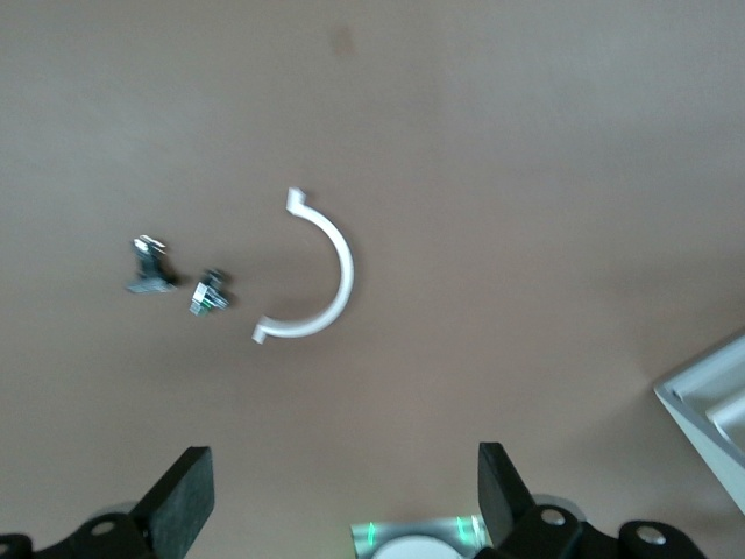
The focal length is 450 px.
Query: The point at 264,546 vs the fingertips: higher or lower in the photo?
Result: Lower.
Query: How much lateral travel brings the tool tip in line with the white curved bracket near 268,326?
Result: Left 12.3 centimeters.
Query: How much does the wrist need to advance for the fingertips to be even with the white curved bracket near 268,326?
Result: Roughly 38.9 centimeters.
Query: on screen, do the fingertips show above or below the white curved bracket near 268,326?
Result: Below.
